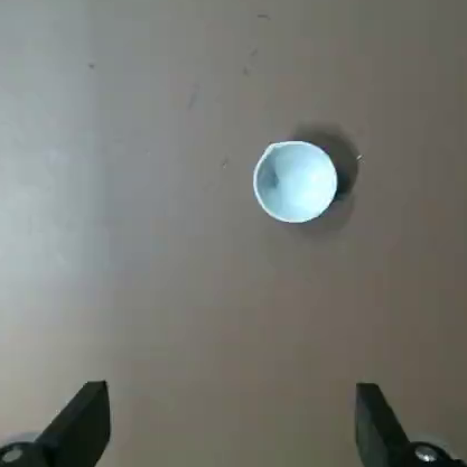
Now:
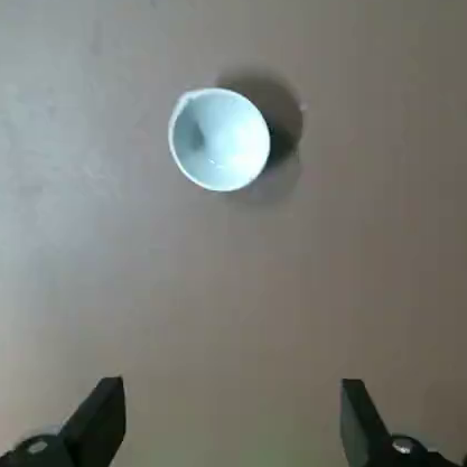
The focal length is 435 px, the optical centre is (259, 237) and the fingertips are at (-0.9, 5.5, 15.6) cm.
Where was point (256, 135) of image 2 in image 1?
[325, 178]
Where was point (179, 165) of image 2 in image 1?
[260, 202]
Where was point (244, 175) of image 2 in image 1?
[313, 209]
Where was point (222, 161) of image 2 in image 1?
[293, 199]
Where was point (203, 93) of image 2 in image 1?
[284, 144]
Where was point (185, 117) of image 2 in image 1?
[266, 163]
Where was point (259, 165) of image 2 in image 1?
[328, 201]
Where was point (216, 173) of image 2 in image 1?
[288, 208]
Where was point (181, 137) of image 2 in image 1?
[262, 179]
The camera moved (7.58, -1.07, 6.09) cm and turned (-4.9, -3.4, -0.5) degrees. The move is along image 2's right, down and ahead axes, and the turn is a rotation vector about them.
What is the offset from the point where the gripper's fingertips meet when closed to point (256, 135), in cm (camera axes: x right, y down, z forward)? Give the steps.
Match in image 1: (325, 178)
Lens distortion: small
With the camera's turn undone = (325, 178) rotated by (4.9, 3.4, 0.5) degrees = (354, 139)
Parallax in x = 354 - 256 = 98 px
Pixels from centre = 354 - 259 = 95 px
Depth = (focal length * move right - pixels from centre * move ahead) / parallax = (435 * 7.58 - 95 * 6.09) / 98 = (3297.3 - 578.55) / 98 = 2718.75 / 98 = 27.7 cm
Right of the camera = (x - centre x) * depth / focal length = (256 - 259) * 27.7 / 435 = -0.2 cm
Down from the camera = (y - centre y) * depth / focal length = (135 - 237) * 27.7 / 435 = -6.5 cm
Offset = (right, down, depth) - fingertips = (-0.2, -6.5, 27.7) - (-0.9, 5.5, 15.6) = (0.7, -12.0, 12.1) cm
Would the fingertips close on that exact spot? no
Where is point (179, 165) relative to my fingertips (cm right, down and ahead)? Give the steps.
Match in image 1: (260, 202)
Lens distortion: small
With the camera's turn undone = (260, 202) rotated by (4.9, 3.4, 0.5) degrees = (286, 164)
Parallax in x = 286 - 179 = 107 px
Pixels from centre = 286 - 259 = 27 px
Depth = (focal length * move right - pixels from centre * move ahead) / parallax = (435 * 7.58 - 27 * 6.09) / 107 = (3297.3 - 164.43) / 107 = 3132.87 / 107 = 29.3 cm
Right of the camera = (x - centre x) * depth / focal length = (179 - 259) * 29.3 / 435 = -5.4 cm
Down from the camera = (y - centre y) * depth / focal length = (165 - 237) * 29.3 / 435 = -4.8 cm
Offset = (right, down, depth) - fingertips = (-5.4, -4.8, 29.3) - (-0.9, 5.5, 15.6) = (-4.5, -10.3, 13.7) cm
Would the fingertips close on that exact spot? no
